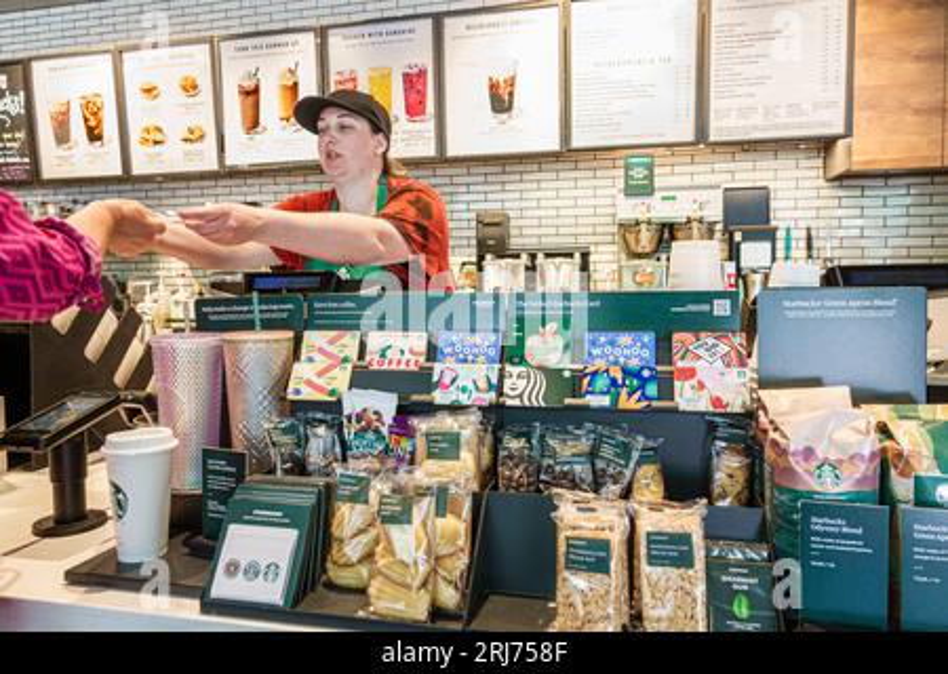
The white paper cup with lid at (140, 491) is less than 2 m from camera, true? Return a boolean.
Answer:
true
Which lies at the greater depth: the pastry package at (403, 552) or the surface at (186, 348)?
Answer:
The surface at (186, 348).
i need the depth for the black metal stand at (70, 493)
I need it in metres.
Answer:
About 1.380 m from the camera.
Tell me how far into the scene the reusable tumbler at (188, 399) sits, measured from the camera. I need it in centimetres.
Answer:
Estimated at 130.9 cm.
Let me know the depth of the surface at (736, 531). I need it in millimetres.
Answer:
Somewhere near 1126 mm.
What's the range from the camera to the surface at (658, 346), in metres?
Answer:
It's about 1.262 m away.
